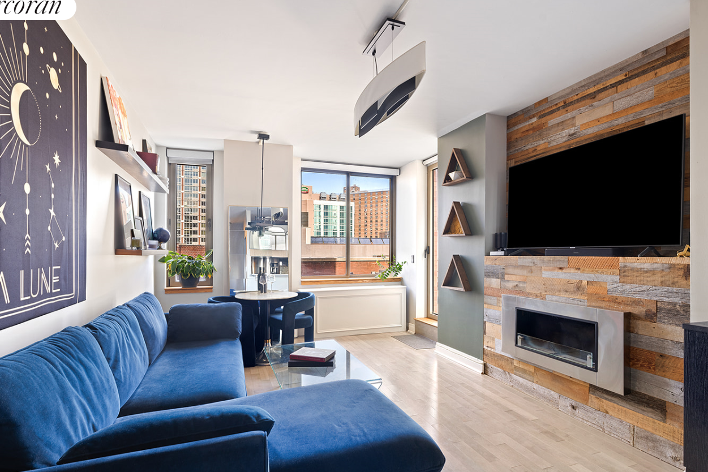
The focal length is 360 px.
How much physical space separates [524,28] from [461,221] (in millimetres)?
1831

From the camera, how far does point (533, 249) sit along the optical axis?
3.15 m

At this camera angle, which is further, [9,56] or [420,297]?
[420,297]

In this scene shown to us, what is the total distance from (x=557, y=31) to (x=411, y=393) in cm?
281

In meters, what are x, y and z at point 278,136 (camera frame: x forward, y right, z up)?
(4.41, -0.92, 1.20)

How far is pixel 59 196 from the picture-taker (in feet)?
5.86

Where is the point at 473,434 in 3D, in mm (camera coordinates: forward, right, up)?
(2309, 797, -1319)

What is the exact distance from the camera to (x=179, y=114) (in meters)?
3.69

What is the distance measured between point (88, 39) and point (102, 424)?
7.56 ft

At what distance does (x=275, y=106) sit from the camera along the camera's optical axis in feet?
11.4

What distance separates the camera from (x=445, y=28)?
87.4 inches

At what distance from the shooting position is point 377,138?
4.41 m

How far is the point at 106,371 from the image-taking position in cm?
161

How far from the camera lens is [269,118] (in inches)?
150

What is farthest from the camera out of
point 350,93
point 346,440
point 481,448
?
point 350,93

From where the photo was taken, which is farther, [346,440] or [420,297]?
[420,297]

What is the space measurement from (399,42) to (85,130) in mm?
1985

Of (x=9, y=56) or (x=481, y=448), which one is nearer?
(x=9, y=56)

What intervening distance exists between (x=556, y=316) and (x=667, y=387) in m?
0.80

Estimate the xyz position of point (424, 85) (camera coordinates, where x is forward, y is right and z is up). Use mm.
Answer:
(2973, 579, 1223)

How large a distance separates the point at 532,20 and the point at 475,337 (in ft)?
8.98

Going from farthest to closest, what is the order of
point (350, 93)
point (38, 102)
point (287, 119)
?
point (287, 119)
point (350, 93)
point (38, 102)

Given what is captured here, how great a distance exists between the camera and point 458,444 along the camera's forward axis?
2183 millimetres
